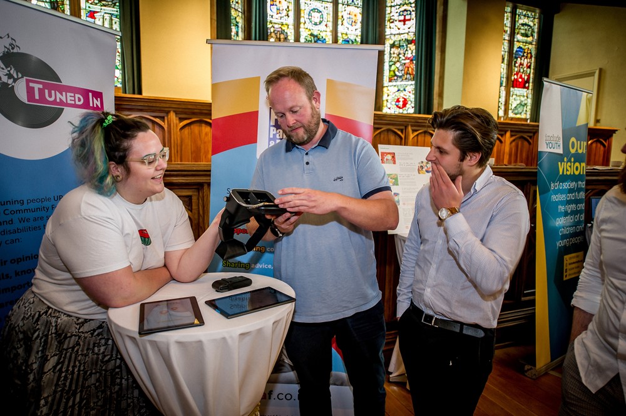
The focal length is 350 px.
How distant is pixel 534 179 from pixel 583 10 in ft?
20.2

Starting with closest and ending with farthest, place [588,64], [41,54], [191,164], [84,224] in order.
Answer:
[84,224], [41,54], [191,164], [588,64]

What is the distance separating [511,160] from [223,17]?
16.2 feet

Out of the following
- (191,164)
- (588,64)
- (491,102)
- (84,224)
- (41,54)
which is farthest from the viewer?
(588,64)

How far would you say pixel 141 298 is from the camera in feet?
3.84

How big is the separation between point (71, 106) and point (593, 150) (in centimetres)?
686

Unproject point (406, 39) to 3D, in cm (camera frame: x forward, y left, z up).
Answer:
(632, -167, 300)

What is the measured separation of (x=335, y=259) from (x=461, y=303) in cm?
49

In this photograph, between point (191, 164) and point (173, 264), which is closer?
point (173, 264)

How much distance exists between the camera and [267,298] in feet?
3.82

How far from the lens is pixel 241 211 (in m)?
1.16

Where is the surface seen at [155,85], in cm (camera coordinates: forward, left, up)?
(478, 212, 165)

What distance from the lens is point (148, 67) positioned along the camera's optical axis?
4738mm

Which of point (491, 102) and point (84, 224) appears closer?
point (84, 224)

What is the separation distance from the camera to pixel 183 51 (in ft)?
15.7

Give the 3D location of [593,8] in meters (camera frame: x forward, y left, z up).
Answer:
(6.68, -5.28, 3.76)

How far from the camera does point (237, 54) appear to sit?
2.09m

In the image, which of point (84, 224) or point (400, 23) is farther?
point (400, 23)

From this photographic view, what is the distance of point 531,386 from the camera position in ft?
7.78

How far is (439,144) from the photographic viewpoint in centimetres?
126

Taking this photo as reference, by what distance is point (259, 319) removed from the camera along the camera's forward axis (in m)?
1.01

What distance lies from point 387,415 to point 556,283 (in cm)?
160

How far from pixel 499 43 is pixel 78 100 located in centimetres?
604
